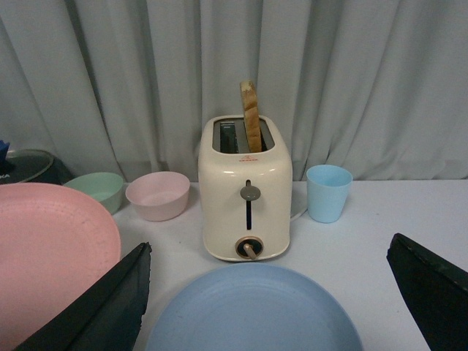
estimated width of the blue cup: 6.4 cm
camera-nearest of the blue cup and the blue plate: The blue plate
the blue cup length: 10.0 cm
